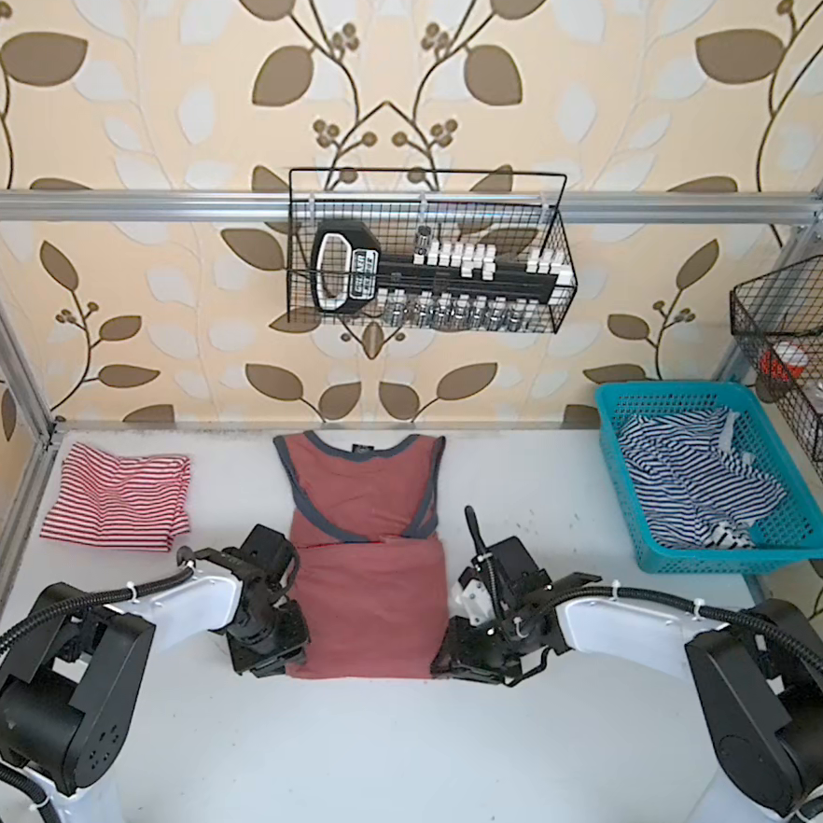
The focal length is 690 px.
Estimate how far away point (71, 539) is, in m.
1.052
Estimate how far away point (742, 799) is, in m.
0.533
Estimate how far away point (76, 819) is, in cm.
55.5
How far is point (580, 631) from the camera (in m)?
0.664
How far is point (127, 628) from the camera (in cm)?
51.4
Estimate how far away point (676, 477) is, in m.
1.111
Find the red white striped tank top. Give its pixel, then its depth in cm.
(103, 498), 111.2 cm
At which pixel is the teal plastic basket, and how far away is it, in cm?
(704, 484), 110.3 cm
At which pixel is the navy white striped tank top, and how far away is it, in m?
(695, 485), 1.106 m
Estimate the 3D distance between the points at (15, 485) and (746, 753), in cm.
113.1
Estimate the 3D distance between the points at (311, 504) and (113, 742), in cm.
64.0
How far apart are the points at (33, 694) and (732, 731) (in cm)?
50.9
